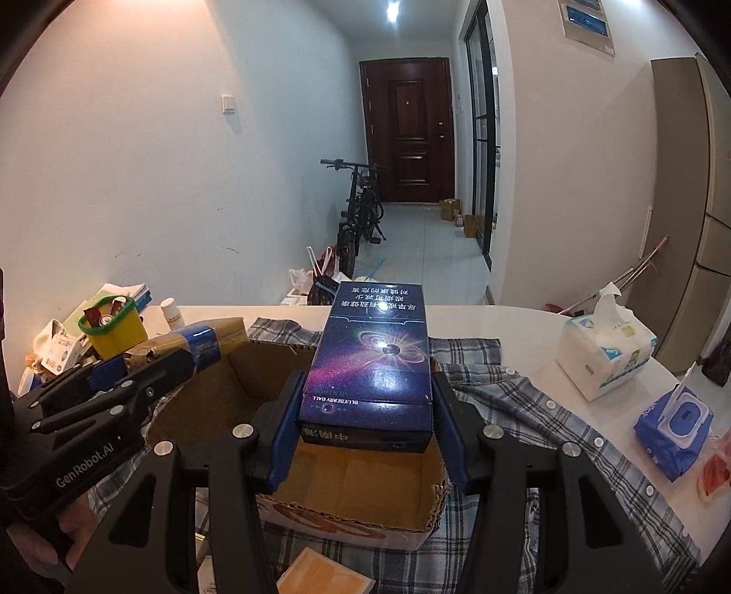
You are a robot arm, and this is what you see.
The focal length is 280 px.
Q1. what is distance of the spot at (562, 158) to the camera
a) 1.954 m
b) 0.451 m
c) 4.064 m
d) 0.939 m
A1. d)

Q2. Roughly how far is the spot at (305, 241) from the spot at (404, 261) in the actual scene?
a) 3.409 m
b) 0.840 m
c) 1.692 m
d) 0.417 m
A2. b)

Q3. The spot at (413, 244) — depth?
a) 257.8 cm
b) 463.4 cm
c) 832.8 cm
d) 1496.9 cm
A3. a)

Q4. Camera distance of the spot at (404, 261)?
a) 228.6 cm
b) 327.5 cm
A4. a)

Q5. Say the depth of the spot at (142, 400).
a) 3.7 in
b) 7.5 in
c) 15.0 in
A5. a)

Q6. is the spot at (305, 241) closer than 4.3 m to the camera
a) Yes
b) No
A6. a)

